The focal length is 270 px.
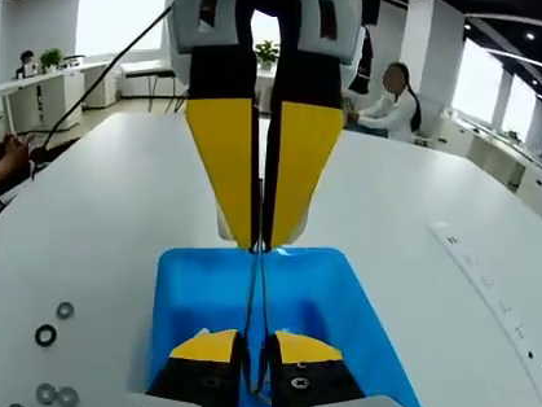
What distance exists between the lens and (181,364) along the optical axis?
0.072 m

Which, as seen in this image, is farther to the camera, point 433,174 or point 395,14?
point 395,14

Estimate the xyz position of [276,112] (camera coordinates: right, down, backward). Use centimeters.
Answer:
(0.2, -3.0, -8.5)

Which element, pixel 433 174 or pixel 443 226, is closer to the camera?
pixel 443 226

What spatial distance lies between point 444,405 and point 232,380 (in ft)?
0.585

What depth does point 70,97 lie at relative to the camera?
2.507 metres

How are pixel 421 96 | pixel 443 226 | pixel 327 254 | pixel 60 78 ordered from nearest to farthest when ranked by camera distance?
pixel 327 254
pixel 443 226
pixel 421 96
pixel 60 78

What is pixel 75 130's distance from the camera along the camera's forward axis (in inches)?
100.58

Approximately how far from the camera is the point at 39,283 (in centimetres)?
16.1

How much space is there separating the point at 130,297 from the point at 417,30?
15.409 feet

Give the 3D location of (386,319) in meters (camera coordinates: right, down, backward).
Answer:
(0.098, 0.096, -0.201)

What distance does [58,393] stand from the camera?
9.8 centimetres

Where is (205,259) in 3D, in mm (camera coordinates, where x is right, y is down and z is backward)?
(-41, 35, -164)

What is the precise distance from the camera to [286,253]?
180 millimetres

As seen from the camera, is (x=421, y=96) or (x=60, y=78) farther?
(x=60, y=78)

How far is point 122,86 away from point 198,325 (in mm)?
4840

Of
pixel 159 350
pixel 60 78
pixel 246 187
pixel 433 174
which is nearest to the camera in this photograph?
pixel 246 187

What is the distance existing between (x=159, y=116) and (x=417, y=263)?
0.625m

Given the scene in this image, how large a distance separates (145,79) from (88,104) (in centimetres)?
102.6

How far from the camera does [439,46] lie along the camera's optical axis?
9.888ft

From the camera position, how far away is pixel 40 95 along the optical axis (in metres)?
2.281

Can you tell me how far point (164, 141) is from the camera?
1.511ft

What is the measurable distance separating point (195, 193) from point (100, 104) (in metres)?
4.228
